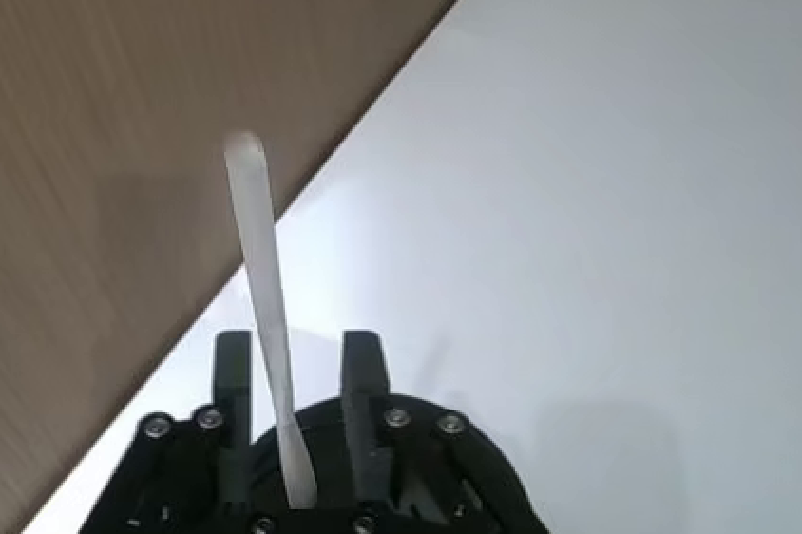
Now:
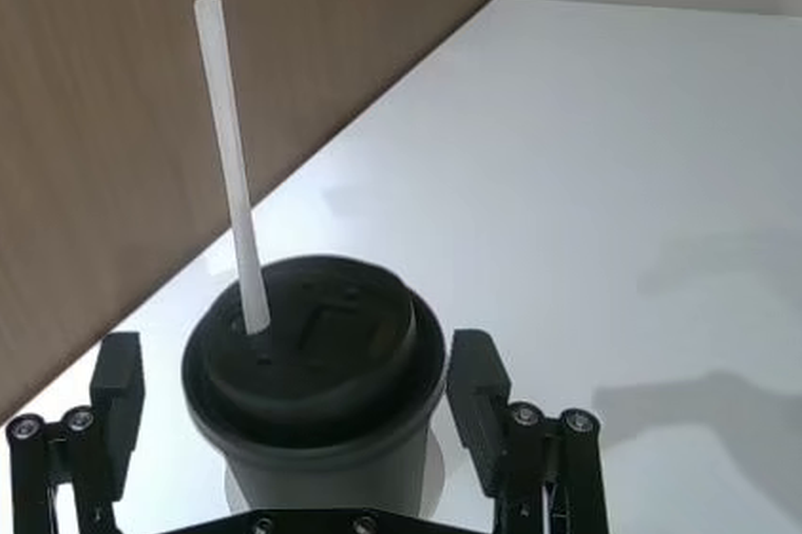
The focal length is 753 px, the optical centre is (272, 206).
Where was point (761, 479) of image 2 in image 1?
out of view
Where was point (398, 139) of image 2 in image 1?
[406, 145]
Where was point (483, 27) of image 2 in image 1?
out of view
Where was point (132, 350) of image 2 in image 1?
on the gripper
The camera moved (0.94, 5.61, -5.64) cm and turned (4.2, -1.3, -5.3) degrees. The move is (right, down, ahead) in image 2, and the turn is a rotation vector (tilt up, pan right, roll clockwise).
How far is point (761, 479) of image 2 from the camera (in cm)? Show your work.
In image 1: out of view, so can't triangulate
Depth by eye ≈ 29.4 cm
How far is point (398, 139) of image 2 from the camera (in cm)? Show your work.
In image 1: (406, 145)
Lens distortion: small
Corrected for the turn = (406, 145) rotated by (-4.2, 1.3, 5.3) degrees = (426, 214)
Parallax in y = 214 − 139 = 75 px
Pixels from centre = 214 − 206 = 8 px
Depth = (focal length × move down − pixels from centre × move ahead) ÷ parallax = (753 × 5.61 − 8 × (-5.64)) ÷ 75 = (4224.33 − (-45.12)) ÷ 75 = 4269.45 ÷ 75 = 56.9 cm
